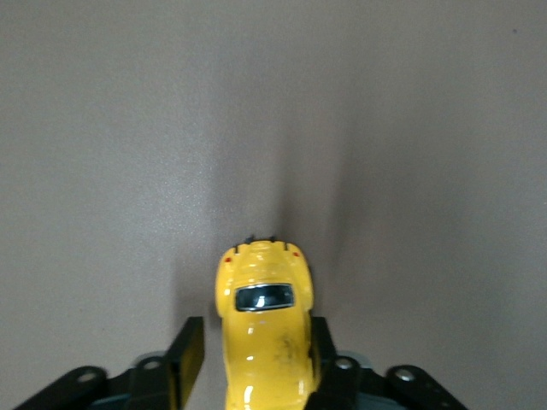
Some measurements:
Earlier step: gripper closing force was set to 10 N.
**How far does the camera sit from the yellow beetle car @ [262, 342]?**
13.1 cm or so.

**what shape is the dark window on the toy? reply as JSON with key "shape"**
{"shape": "rounded rectangle"}

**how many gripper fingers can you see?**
two fingers

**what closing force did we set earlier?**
The closing force was set to 10 N.

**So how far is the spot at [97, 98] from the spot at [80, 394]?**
Just about 13.0 cm.

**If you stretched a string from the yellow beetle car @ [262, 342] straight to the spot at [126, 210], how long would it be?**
~9.4 cm

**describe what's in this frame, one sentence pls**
A small yellow toy car sits between two black gripper fingers over a plain grey surface.

